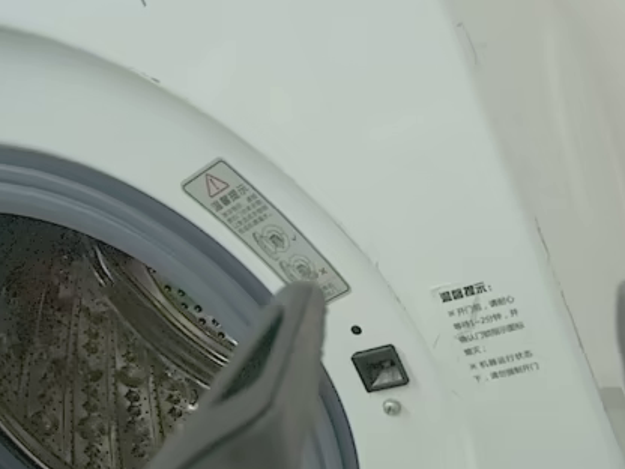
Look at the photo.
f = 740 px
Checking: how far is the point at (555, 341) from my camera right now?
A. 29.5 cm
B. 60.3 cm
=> A. 29.5 cm
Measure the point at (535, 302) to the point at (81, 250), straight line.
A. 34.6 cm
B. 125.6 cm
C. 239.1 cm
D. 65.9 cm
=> D. 65.9 cm
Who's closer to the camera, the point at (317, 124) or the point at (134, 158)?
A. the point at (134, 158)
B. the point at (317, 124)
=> B. the point at (317, 124)
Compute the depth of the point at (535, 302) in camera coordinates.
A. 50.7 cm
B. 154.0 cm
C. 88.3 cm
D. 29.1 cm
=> D. 29.1 cm
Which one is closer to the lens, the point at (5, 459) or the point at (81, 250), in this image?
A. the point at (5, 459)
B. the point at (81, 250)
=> A. the point at (5, 459)
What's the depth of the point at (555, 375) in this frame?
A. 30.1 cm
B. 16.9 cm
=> A. 30.1 cm
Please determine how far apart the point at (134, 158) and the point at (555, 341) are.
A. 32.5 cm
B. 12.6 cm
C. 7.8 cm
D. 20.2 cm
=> D. 20.2 cm
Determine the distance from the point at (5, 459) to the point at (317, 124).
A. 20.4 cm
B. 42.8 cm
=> B. 42.8 cm
